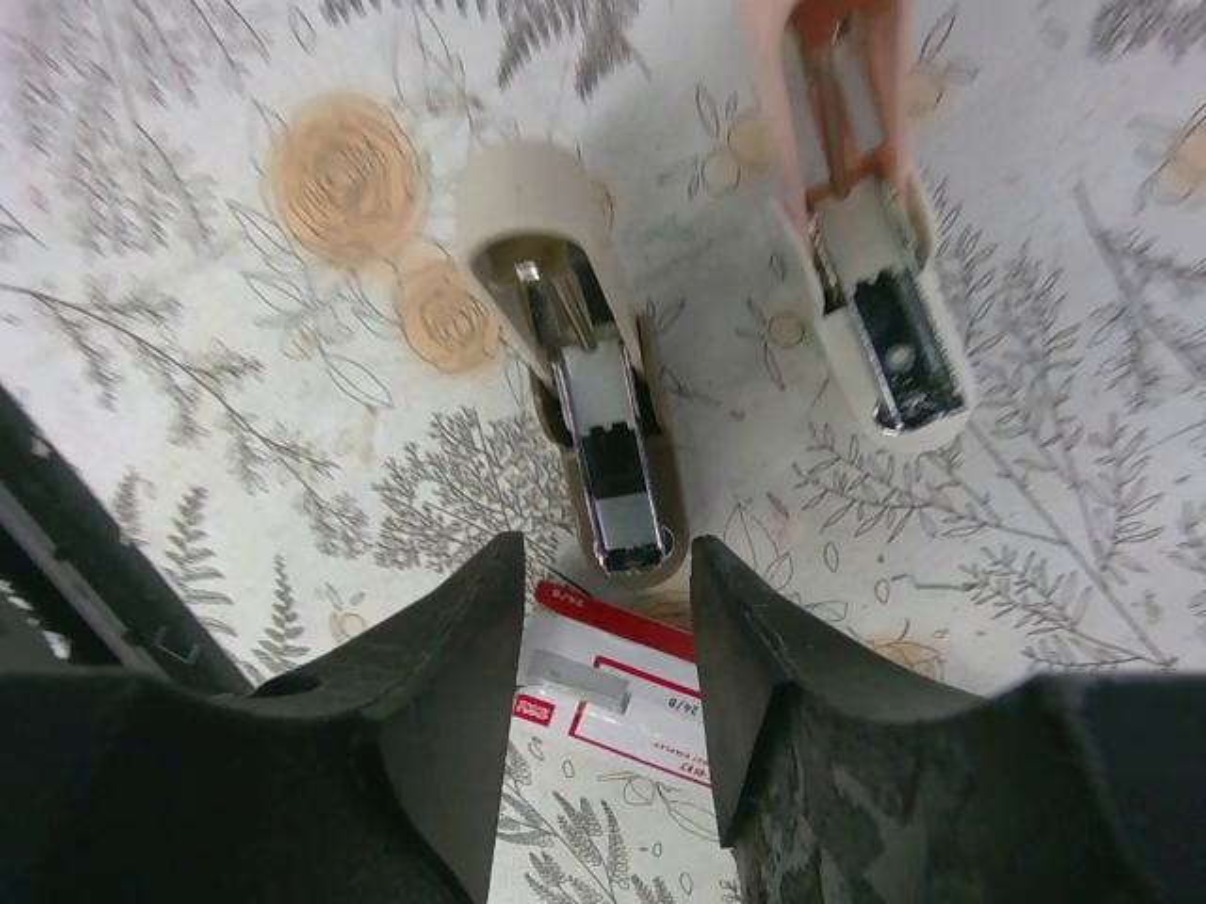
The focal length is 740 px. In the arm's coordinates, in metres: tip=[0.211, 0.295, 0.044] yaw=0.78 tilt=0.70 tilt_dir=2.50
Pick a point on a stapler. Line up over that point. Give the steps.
Stapler: at (534, 243)
Spot straight below the gripper: (618, 525)
Gap right in the picture ~ -0.007 m
Gap up in the picture ~ 0.057 m
Picture right, in the arm's axes = (cos(yaw), sin(yaw)) = (cos(0.78), sin(0.78)) = (0.711, 0.703)
Picture up, in the arm's axes = (-sin(yaw), cos(yaw)) = (-0.703, 0.711)
Move = gap right * picture right + gap up * picture up = -0.007 * (0.711, 0.703) + 0.057 * (-0.703, 0.711) = (-0.045, 0.036) m
New position = tip + move = (0.211, 0.295) + (-0.045, 0.036) = (0.166, 0.331) m
Distance to move = sqrt((-0.045)**2 + 0.036**2) = 0.058 m
Lined up before moving (within 0.02 m)? 0.058 >= 0.02, so no
